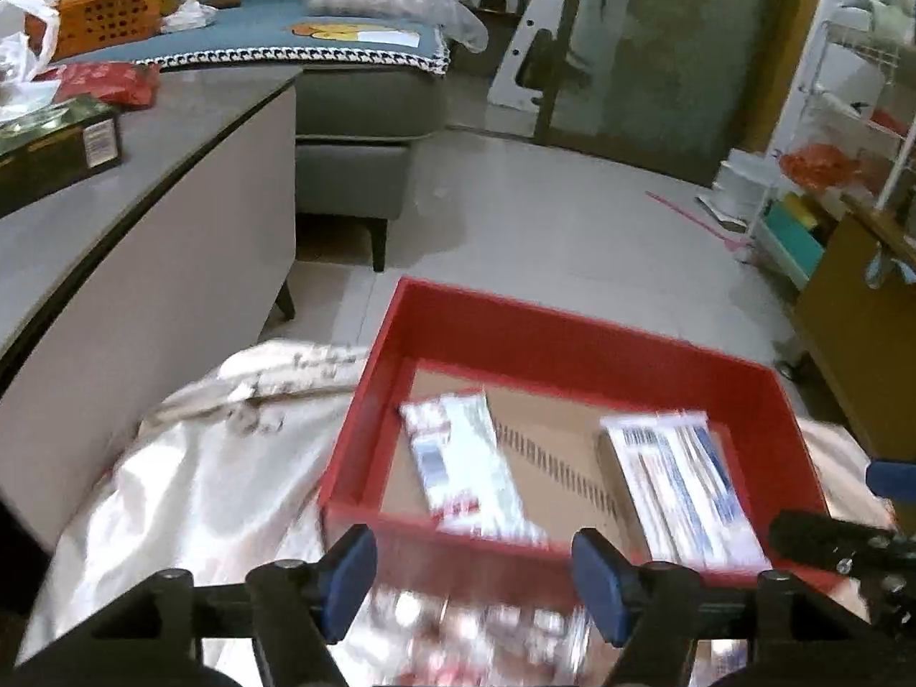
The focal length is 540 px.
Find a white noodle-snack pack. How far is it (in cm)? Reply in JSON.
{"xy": [468, 483], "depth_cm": 31.0}
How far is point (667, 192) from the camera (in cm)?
158.0
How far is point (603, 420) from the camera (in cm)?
36.0
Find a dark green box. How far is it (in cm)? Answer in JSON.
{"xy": [57, 159], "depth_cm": 25.4}
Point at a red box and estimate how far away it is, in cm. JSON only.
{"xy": [483, 338], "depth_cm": 37.5}
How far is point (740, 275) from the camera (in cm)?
125.8
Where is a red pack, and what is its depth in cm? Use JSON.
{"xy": [112, 81], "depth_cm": 38.0}
